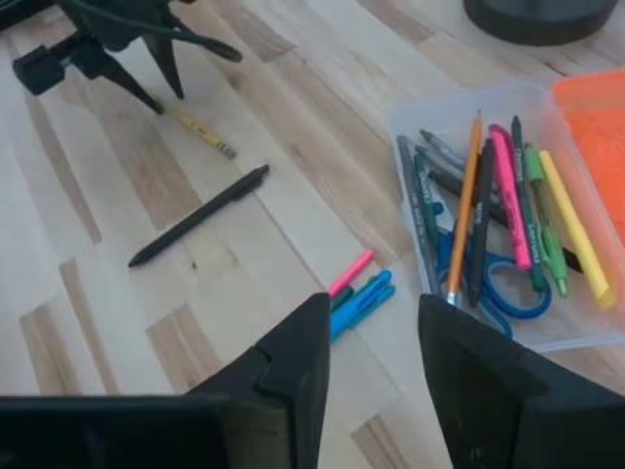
Suppose the pink pencil @ [499, 134] got nudged directly away from the black pen @ [250, 181]. Would it move to the left or right in the image?
Options: right | left
-> right
If you listed the objects in the order a Hebrew reader scans a line, which comes first, the pink pencil @ [499, 134] or the black pen @ [250, 181]?
Options: the black pen | the pink pencil
-> the pink pencil
If y coordinates were measured upward from the bottom edge of the photo, which of the blue-handled scissors @ [496, 306] or the black pen @ [250, 181] would have the larger y?
Options: the black pen | the blue-handled scissors
-> the black pen
Cropping slivers off the image's upper edge, which object is lost sooner, the pink pencil @ [499, 134] or the blue-handled scissors @ [496, 306]?
Options: the blue-handled scissors | the pink pencil
-> the pink pencil
